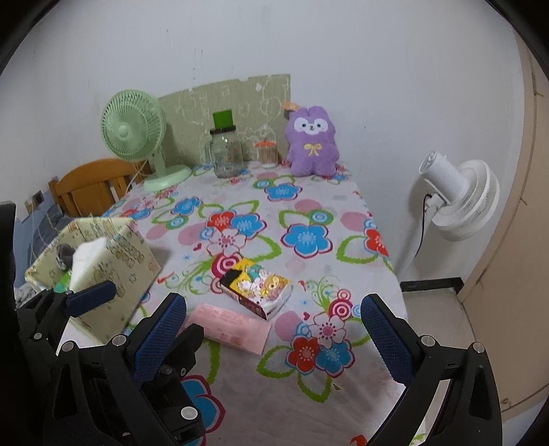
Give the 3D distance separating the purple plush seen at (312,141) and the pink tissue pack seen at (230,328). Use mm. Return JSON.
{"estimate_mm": 464}
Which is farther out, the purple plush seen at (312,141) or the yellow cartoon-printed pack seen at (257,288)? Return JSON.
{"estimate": "purple plush"}
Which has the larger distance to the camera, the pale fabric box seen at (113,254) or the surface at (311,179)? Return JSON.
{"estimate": "surface at (311,179)"}
